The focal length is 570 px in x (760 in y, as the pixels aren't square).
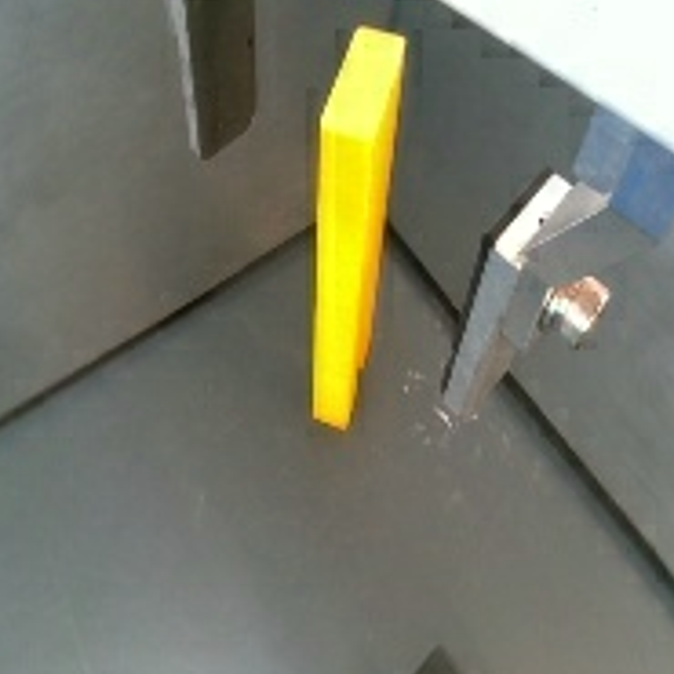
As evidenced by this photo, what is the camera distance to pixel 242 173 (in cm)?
35.6

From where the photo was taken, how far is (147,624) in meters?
0.265

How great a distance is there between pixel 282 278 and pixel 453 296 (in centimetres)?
10.8

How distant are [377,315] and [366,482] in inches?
3.45

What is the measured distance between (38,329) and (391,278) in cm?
21.5

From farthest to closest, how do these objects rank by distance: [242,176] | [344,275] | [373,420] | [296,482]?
[242,176]
[373,420]
[296,482]
[344,275]

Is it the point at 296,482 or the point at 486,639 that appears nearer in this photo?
the point at 486,639

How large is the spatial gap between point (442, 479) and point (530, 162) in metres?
0.146

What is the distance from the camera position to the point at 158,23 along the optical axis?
12.76 inches

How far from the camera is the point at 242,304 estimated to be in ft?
1.178

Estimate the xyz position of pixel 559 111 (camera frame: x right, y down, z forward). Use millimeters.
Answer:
(125, -95, 331)

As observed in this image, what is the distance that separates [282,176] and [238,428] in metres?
0.129

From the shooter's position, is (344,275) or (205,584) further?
(205,584)

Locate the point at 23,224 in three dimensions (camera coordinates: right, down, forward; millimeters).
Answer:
(-171, -46, 299)

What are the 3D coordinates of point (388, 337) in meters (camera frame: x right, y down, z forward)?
(0.031, 0.000, 0.354)

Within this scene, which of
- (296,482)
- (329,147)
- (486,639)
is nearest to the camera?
(329,147)

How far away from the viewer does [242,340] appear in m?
0.346

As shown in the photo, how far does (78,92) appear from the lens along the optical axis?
0.307m

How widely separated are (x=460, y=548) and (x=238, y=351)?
15.1cm

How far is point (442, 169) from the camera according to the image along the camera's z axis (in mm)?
366

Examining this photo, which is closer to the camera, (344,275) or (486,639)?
(344,275)

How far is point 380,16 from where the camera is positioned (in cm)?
38.8

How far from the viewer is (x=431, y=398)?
335 millimetres
